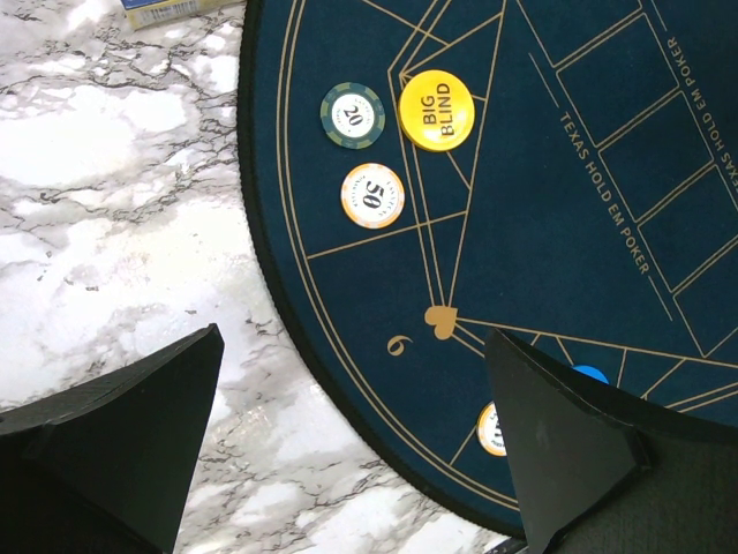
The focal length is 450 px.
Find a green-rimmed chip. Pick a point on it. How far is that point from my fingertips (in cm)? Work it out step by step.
Where the fingertips would meet: at (352, 339), depth ≈ 14.9 cm
Green-rimmed chip: at (352, 110), depth ≈ 27.5 cm
Ahead = object depth - fingertip depth = 27.5 - 14.9 = 12.6 cm
Right of the fingertips ≈ -0.6 cm
Down from the fingertips ≈ -12.4 cm
Distance = √(ahead² + right² + down²) = √(12.6² + (-0.6)² + (-12.4)²) = 17.7 cm
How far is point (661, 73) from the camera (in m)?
0.330
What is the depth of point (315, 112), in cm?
27.2
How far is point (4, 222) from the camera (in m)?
0.240
